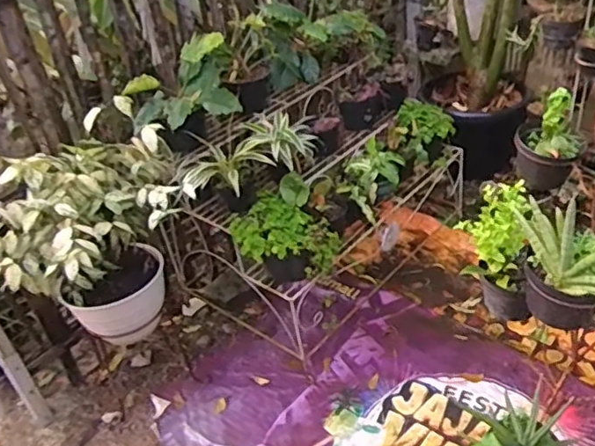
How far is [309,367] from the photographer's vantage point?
1.991m

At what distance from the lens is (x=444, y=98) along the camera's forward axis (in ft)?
8.964

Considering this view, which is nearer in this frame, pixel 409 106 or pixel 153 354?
pixel 153 354

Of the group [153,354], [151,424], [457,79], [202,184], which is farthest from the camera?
[457,79]

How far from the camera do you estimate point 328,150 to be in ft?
6.691

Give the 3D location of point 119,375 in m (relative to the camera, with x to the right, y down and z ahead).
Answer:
(-0.597, 0.515, 2.052)

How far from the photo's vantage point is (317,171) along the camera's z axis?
2.056m

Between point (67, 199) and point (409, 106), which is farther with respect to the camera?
point (409, 106)

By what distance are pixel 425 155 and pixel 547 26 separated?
63.3cm

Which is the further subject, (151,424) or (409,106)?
(409,106)

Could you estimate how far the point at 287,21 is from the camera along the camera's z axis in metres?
2.054

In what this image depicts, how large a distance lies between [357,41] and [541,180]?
1094 mm

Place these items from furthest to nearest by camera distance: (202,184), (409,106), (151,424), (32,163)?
(409,106) > (151,424) > (202,184) > (32,163)

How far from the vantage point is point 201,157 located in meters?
1.808

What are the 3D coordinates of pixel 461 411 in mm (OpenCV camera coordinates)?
(515, 591, 1794)

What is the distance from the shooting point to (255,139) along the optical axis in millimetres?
1762

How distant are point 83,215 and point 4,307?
3.083 ft

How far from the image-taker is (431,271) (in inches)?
90.41

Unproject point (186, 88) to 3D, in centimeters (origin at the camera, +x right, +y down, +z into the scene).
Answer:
(-32.5, -39.9, 179.8)

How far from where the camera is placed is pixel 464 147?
2.307m

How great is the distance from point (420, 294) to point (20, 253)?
1409 millimetres

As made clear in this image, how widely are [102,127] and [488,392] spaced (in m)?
1.412

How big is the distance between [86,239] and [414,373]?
1.115 meters
